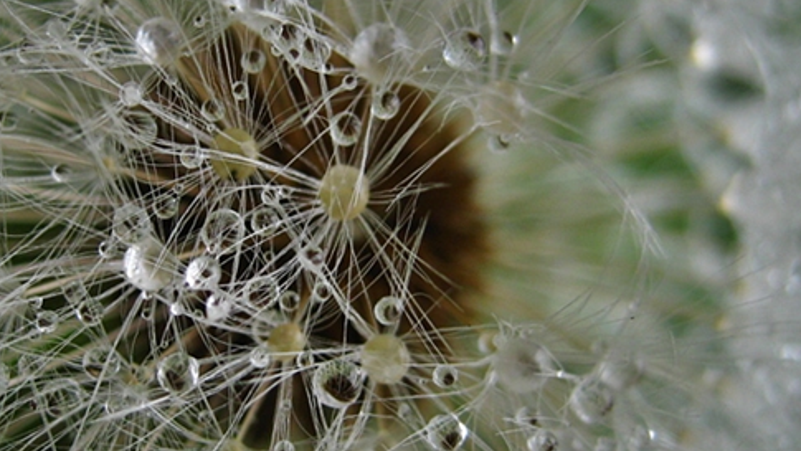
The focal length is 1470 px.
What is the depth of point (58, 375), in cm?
5.0
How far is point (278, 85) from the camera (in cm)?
5.1
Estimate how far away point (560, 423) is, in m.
0.05
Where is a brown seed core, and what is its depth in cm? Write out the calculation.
Location: (306, 225)
Opposite edges: (236, 27), (379, 407)
Size in the image = √((379 - 236)² + (407 - 27)²) = 406 px
True size ≈ 1.4 cm
Depth = focal length · true size / size in the image = 1470 · 1.4 / 406 = 5.1 cm
